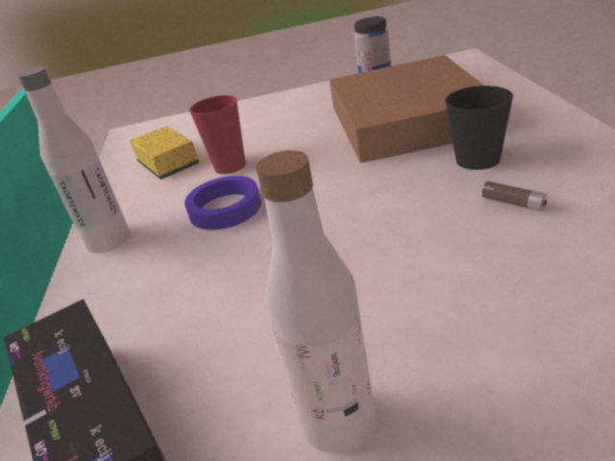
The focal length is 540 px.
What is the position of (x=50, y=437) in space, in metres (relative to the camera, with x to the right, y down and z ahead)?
(-0.179, 0.144, 0.375)

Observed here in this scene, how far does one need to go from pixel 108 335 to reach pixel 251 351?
0.16m

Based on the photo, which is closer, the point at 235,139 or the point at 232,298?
the point at 232,298

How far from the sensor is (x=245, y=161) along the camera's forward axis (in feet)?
2.77

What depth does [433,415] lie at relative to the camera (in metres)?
0.42

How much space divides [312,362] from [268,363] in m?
0.15

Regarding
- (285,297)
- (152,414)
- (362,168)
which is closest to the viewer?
(285,297)

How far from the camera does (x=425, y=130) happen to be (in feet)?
2.52

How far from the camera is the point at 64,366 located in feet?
1.42

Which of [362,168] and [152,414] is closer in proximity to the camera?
[152,414]

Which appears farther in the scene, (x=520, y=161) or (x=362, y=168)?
(x=362, y=168)

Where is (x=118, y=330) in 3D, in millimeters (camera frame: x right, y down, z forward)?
(-198, 105, 564)

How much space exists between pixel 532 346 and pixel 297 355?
0.23 metres

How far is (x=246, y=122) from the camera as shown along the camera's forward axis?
3.254 ft

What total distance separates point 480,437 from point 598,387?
0.10 m

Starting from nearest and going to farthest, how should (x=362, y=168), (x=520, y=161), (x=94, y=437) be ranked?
(x=94, y=437) → (x=520, y=161) → (x=362, y=168)

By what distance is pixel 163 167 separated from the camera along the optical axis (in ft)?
2.77

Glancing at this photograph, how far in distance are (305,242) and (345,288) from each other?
4.4 centimetres

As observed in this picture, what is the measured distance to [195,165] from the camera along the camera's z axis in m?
0.87

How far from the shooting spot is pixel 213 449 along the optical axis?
425 mm

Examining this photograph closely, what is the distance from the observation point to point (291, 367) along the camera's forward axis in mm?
363

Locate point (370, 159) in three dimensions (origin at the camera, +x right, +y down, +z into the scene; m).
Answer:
(0.091, -0.103, 0.781)

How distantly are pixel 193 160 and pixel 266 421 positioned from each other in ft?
1.74
